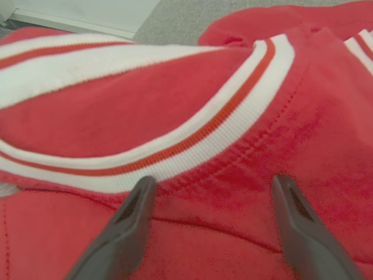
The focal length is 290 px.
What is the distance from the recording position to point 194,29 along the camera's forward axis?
7.88 inches

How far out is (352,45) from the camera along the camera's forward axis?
15.0 centimetres

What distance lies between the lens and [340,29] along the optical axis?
16.0cm

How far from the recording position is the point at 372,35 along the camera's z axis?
152 mm

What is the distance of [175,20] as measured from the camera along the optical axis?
208 mm
